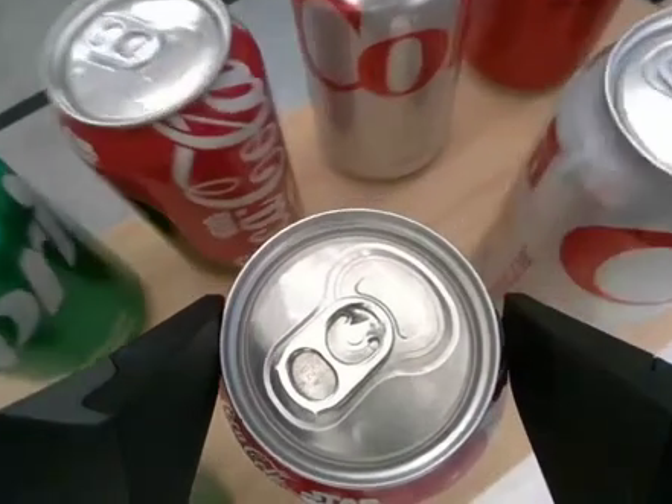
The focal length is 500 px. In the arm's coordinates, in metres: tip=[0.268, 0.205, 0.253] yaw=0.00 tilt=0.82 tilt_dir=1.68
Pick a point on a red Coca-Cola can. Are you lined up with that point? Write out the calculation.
Red Coca-Cola can: pixel (360, 343)
Where the gripper would land, going straight down: (341, 321)
Error right in the picture ≈ 0.003 m
Error up in the picture ≈ -0.009 m
Picture right, in the arm's axes = (cos(yaw), sin(yaw)) = (cos(0.00), sin(0.00)) = (1.000, 0.000)
Picture up, in the arm's axes = (-sin(yaw), cos(yaw)) = (0.000, 1.000)
Move = error right · picture right + error up · picture up = 0.003 · (1.000, 0.000) + (-0.009) · (0.000, 1.000) = (0.003, -0.009) m
New position = tip + move = (0.268, 0.205) + (0.003, -0.009) = (0.271, 0.196) m
Length of the move = √(0.003² + (-0.009)²) = 0.009 m
Lined up (within 0.02 m)? 0.009 < 0.02, so yes
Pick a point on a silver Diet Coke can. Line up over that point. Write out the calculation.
Silver Diet Coke can: pixel (383, 63)
Where the gripper would land, going straight down: (341, 321)
Error right in the picture ≈ 0.017 m
Error up in the picture ≈ 0.093 m
Picture right, in the arm's axes = (cos(yaw), sin(yaw)) = (cos(0.00), sin(0.00)) = (1.000, 0.000)
Picture up, in the arm's axes = (-sin(yaw), cos(yaw)) = (0.000, 1.000)
Move = error right · picture right + error up · picture up = 0.017 · (1.000, 0.000) + 0.093 · (0.000, 1.000) = (0.017, 0.093) m
New position = tip + move = (0.268, 0.205) + (0.017, 0.093) = (0.285, 0.298) m
Length of the move = √(0.017² + 0.093²) = 0.095 m
Already lined up (within 0.02 m)? 0.095 ≥ 0.02, so no
